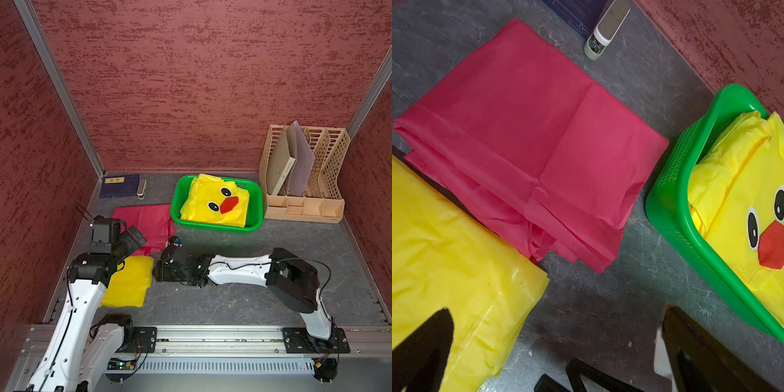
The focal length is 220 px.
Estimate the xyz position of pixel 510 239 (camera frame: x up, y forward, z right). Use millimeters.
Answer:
(-44, 228, -83)

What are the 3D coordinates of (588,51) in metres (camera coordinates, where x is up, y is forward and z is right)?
(0.210, 0.343, -0.001)

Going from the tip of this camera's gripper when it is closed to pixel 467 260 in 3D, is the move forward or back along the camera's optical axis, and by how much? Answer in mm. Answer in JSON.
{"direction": "forward", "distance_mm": 114}

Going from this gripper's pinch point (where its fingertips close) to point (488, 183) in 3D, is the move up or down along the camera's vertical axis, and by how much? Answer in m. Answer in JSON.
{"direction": "up", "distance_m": 0.061}

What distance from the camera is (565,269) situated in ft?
0.935

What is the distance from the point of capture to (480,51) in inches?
9.10

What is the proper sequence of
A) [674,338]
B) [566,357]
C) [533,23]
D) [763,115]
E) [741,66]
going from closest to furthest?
[674,338] → [566,357] → [533,23] → [763,115] → [741,66]

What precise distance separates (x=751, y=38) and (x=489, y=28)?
0.467m

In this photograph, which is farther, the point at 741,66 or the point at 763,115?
the point at 741,66

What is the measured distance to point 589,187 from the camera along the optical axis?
26.9 cm

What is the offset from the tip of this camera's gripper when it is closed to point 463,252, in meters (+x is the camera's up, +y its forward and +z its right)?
(-0.004, 0.113, -0.113)

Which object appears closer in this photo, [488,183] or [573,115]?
[488,183]

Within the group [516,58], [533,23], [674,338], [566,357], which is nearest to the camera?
[674,338]

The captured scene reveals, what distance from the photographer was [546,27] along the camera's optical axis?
32.2cm

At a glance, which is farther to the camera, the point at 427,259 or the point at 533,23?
the point at 533,23

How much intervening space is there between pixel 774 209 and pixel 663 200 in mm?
234

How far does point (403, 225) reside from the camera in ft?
0.614

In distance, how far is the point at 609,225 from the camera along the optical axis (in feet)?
0.924

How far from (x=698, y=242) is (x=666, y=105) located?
263mm

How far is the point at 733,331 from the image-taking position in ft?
1.420

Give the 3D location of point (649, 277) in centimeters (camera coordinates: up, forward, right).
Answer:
(-11.8, 35.3, 9.1)

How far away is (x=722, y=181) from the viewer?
1.129 feet

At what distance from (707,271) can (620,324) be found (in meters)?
0.148

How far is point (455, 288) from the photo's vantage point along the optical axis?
0.664 ft

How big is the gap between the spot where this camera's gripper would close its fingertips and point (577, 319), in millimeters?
214

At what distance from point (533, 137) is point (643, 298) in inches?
10.58

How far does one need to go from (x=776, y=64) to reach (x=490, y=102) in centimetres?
53.8
